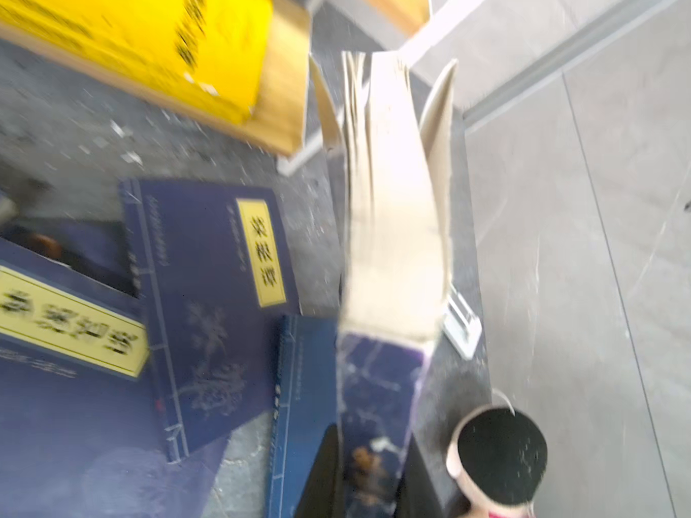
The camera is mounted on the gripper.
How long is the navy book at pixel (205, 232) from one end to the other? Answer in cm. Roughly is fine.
Estimated 18 cm.
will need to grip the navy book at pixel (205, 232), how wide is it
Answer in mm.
Best guess: 123 mm.
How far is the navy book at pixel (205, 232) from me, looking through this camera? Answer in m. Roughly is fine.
Around 0.28 m.
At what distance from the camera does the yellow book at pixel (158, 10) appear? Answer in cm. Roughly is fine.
27 cm from the camera.
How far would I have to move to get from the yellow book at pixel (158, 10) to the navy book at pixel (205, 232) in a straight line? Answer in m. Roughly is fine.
Roughly 0.16 m in a straight line.
